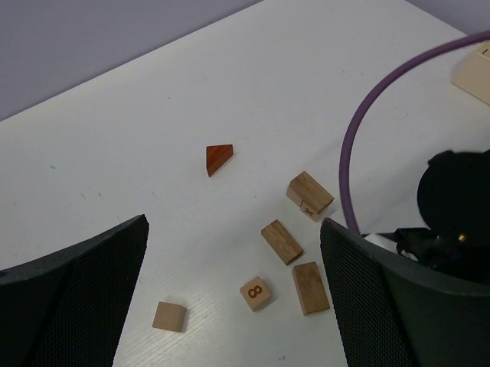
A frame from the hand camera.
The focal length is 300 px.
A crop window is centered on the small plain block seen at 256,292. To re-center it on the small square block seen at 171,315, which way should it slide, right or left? left
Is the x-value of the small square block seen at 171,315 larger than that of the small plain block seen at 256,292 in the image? no
